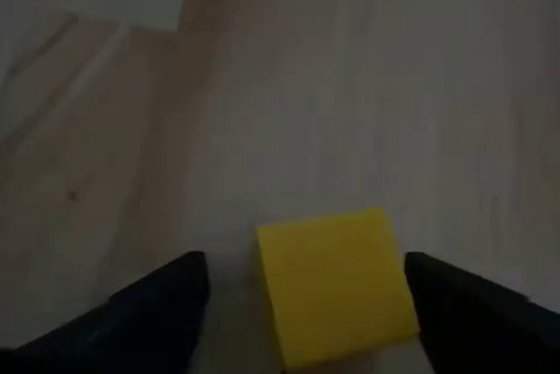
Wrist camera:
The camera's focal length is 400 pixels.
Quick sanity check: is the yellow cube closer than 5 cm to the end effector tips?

Yes.

